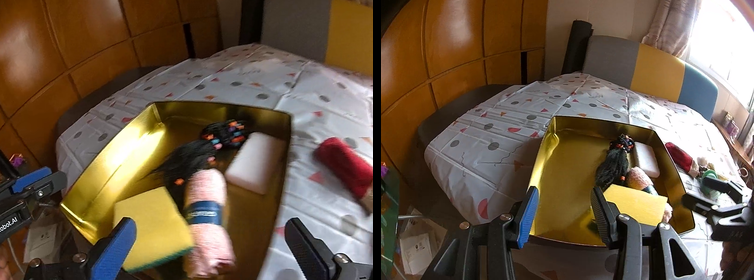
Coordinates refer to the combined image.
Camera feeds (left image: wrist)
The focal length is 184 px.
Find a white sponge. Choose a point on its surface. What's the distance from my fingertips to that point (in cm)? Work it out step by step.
Where the fingertips would meet: at (211, 215), depth ~ 12.9 cm
White sponge: at (256, 162), depth ~ 23.8 cm
Forward = object depth - fingertip depth = 23.8 - 12.9 = 10.9 cm
Right of the fingertips ~ 6.0 cm
Down from the fingertips ~ -4.0 cm
Distance = sqrt(forward**2 + right**2 + down**2) = sqrt(10.9**2 + 6.0**2 + (-4.0)**2) = 13.1 cm
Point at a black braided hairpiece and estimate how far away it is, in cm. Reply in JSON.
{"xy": [190, 160], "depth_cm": 23.7}
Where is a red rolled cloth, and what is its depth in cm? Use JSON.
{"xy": [345, 166], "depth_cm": 21.5}
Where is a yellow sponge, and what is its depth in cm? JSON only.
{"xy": [151, 220], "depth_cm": 17.1}
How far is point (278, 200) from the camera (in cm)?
19.4
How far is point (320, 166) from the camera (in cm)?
24.6
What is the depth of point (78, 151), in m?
0.371
